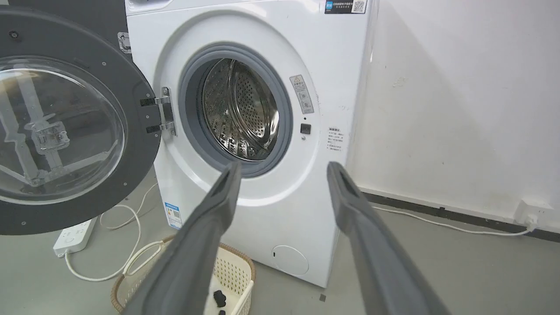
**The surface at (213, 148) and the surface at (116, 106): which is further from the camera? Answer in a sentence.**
That's the surface at (213, 148).

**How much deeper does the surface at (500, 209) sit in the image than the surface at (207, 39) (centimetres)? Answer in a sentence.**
The gap is 33.3 cm.

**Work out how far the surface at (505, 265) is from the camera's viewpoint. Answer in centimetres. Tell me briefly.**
68.9 cm.

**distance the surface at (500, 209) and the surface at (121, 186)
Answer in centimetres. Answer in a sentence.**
They're about 134.1 cm apart.

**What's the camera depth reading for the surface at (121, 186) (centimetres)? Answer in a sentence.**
I'd say 56.3 cm.

